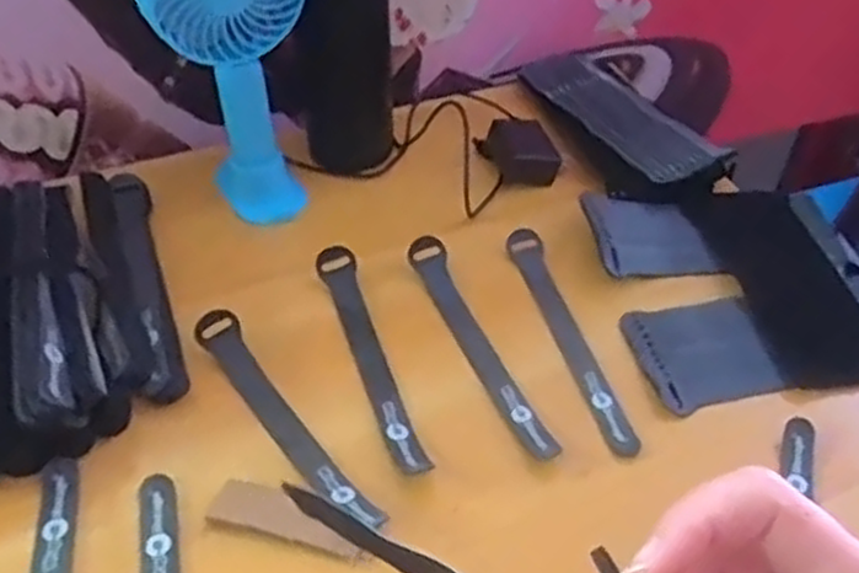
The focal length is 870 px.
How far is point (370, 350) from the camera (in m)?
0.54
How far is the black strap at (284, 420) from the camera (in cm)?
50.7
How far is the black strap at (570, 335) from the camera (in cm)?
58.4
